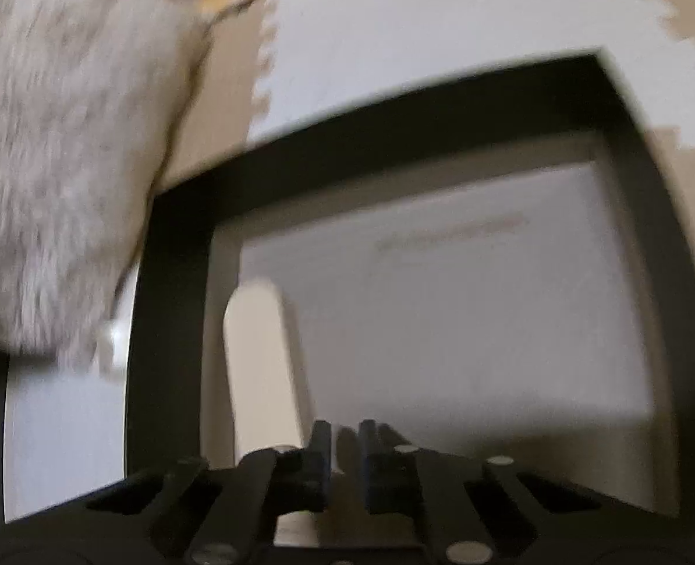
the point at (165,85) to the point at (473,166) depth separation:
10.9 centimetres.
estimated depth of the point at (112,389):
25.5 centimetres.
the point at (690,163) observed depth:
15.2 centimetres.
